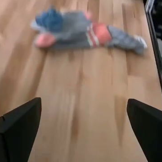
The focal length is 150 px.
The distance separating the socks @ [84, 35] from the fingertips is 38 cm.
